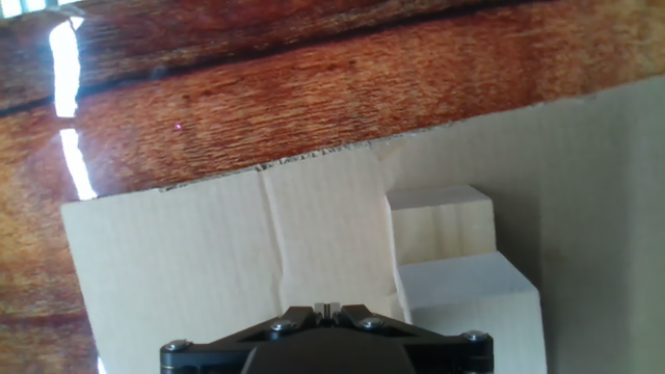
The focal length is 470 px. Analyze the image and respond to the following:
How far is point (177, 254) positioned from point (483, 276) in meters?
0.217

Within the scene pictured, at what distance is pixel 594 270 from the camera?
0.336 meters

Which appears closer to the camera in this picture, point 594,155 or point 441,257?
point 441,257

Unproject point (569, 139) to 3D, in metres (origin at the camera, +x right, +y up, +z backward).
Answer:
(0.161, 0.030, -0.325)

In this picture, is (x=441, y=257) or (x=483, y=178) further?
(x=483, y=178)

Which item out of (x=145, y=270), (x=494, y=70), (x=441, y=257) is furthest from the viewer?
(x=145, y=270)

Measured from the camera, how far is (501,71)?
12.76 inches

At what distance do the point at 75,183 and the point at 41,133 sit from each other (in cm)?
4.2

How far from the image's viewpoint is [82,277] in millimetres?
349

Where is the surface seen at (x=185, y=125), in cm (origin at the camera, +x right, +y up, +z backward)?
(-10.7, 4.1, -33.5)

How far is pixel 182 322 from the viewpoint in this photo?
0.350 metres

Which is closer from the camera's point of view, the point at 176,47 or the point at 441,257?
the point at 441,257

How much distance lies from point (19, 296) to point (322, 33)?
0.301 metres

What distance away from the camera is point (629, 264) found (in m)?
0.335

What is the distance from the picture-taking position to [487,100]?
12.90 inches

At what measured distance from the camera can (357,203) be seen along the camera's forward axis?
0.335 m

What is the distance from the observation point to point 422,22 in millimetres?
321

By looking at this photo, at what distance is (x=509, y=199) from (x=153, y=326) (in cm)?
27.6

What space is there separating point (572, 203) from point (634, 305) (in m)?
0.090

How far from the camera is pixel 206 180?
337 millimetres

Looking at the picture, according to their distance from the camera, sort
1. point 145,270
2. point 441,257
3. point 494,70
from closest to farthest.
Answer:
point 441,257 → point 494,70 → point 145,270

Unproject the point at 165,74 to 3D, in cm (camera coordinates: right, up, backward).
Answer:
(-11.9, 7.6, -33.0)

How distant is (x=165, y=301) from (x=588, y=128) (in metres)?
0.325
